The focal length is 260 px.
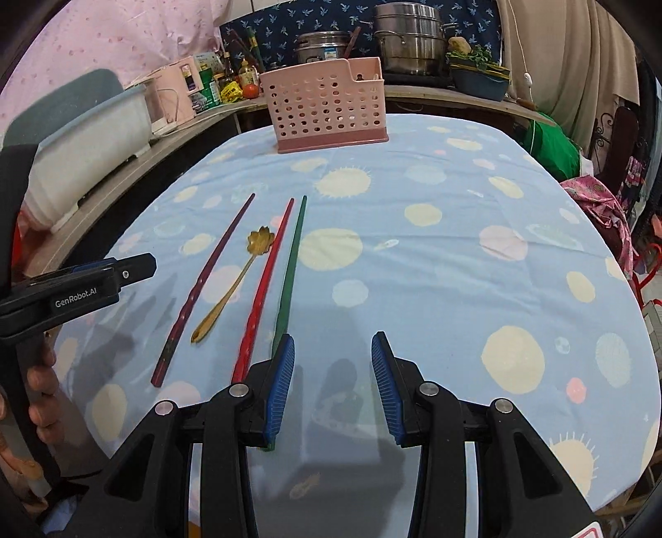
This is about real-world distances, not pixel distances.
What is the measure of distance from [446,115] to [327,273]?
33.41 inches

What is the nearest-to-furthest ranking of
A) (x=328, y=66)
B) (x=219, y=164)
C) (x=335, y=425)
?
(x=335, y=425), (x=328, y=66), (x=219, y=164)

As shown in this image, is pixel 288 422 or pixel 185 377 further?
pixel 185 377

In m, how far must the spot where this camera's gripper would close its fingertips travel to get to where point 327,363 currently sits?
0.022

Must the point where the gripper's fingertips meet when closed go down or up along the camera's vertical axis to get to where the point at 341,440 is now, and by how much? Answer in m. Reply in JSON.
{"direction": "down", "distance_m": 0.048}

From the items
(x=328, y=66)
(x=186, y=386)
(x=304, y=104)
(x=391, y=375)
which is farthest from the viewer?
(x=304, y=104)

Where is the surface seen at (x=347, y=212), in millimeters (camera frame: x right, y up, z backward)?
(14, 62, -241)

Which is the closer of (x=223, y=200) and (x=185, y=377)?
(x=185, y=377)

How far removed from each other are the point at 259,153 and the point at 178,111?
0.558 metres

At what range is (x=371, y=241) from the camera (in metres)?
0.210

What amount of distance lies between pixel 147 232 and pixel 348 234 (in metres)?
0.290

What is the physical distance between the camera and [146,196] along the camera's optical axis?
0.565m

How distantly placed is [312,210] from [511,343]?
213mm

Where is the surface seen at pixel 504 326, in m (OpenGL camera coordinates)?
(0.113, -0.032, -0.140)

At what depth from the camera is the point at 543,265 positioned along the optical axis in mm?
163

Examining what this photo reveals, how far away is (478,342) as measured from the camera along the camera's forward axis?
137 millimetres

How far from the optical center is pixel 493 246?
0.186 metres

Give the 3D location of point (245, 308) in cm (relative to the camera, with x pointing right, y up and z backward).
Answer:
(-6.5, -2.3, -18.1)

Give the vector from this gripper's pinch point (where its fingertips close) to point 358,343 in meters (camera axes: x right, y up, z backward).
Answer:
(0.015, -0.003, -0.023)

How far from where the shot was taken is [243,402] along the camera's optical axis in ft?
0.237

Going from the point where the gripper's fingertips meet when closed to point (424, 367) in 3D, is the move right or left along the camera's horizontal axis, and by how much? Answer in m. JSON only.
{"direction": "right", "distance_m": 0.051}

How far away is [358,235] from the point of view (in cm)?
21.7

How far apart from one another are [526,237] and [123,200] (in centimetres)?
80.6

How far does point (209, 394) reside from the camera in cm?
13.8

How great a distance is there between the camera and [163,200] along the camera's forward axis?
0.361 m

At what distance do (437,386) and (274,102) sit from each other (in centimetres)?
42.2

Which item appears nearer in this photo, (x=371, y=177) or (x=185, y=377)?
(x=185, y=377)
